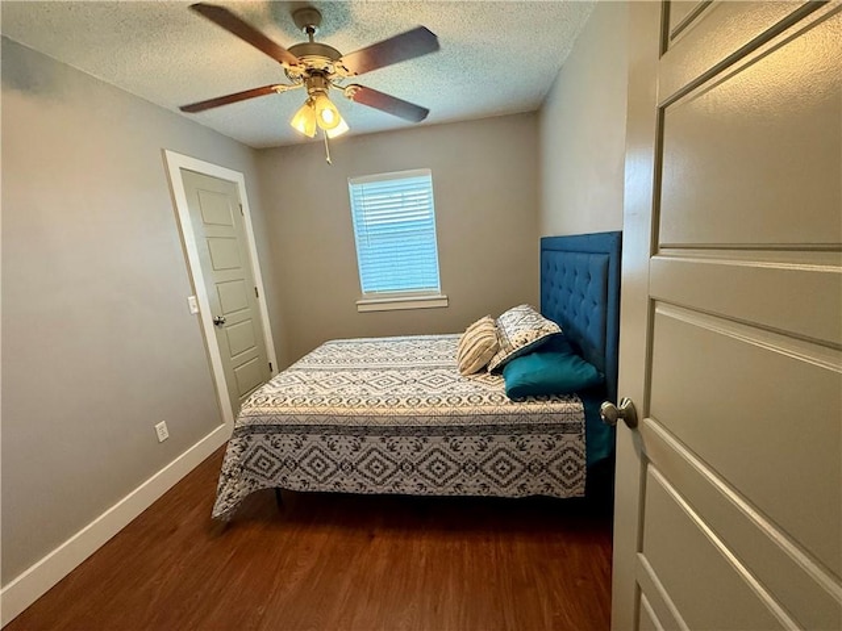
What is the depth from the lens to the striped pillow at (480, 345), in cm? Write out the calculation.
Edges: (495, 319), (459, 373)
Actual size across the view: about 38.1 cm
Size in the image = sqrt((495 - 459)^2 + (373 - 319)^2) = 65 px
Focal length: about 350 px
Depth = focal length * actual size / size in the image = 350 * 38.1 / 65 = 205.2 cm
